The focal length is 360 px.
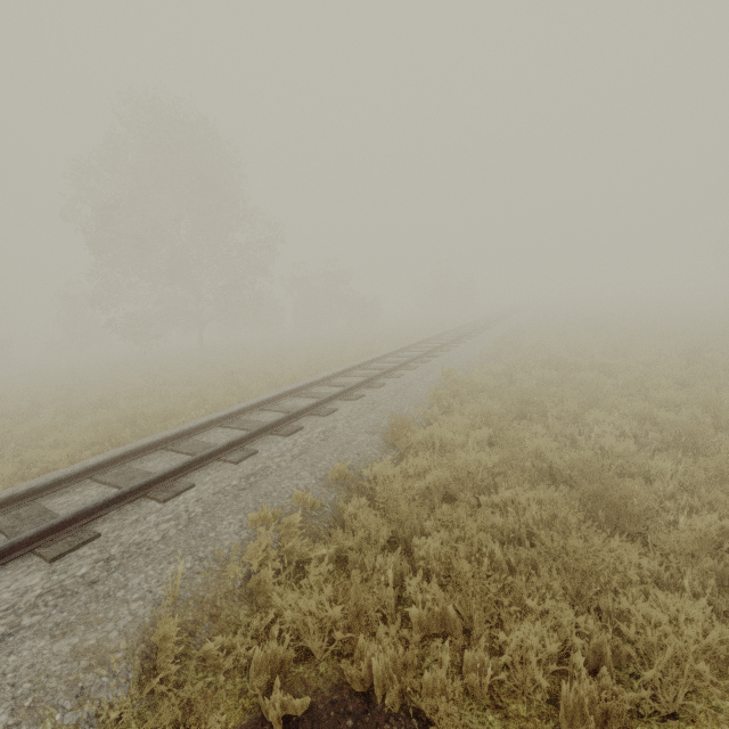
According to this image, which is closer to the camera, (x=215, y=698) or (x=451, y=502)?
(x=215, y=698)

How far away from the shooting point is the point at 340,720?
2.76 m

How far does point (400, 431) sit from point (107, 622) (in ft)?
15.4

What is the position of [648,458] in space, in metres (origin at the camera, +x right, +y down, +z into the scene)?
(4.74, 1.57, 6.08)

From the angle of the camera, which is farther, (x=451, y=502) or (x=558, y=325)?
(x=558, y=325)

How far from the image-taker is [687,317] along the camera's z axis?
70.9 ft

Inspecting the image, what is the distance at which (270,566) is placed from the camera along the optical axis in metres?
3.69

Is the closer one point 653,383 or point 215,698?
point 215,698

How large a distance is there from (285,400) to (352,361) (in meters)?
6.73

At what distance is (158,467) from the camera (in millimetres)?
6086

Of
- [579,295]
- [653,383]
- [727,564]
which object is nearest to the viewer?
[727,564]

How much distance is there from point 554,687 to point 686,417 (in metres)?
6.32

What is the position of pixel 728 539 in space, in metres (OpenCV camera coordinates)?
(3.94, 1.90, 3.95)

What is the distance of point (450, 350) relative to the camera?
50.9ft

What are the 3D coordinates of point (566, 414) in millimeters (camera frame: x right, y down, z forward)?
(4184, 1025, 7543)

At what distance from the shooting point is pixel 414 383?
1083cm

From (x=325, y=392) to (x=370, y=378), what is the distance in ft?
4.64

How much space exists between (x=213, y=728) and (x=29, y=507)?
13.9 feet

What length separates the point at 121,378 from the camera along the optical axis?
18328mm

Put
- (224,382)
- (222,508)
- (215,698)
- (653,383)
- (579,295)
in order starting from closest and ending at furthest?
1. (215,698)
2. (222,508)
3. (653,383)
4. (224,382)
5. (579,295)

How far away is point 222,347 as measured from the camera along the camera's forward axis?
1141 inches

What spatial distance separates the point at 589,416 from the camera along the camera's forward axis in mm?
6941
